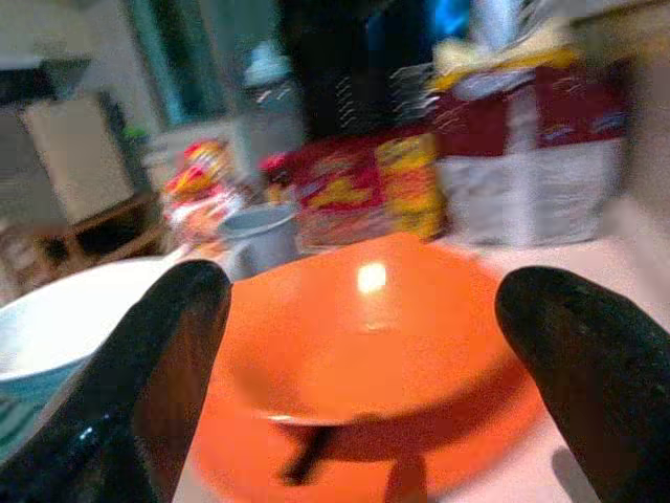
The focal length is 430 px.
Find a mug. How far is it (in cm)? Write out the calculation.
Location: (262, 233)
Opposite edges: (231, 245), (295, 237)
Span in pixels = sqrt((295 - 231)^2 + (245 - 237)^2) = 64 px
Real span: about 6.1 cm
Depth = focal length * real span / span in pixels = 430 * 6.1 / 64 = 41.0 cm
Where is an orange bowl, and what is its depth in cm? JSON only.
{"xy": [378, 329], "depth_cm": 31.1}
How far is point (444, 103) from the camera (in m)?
0.43
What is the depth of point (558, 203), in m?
0.40
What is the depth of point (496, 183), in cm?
40.4
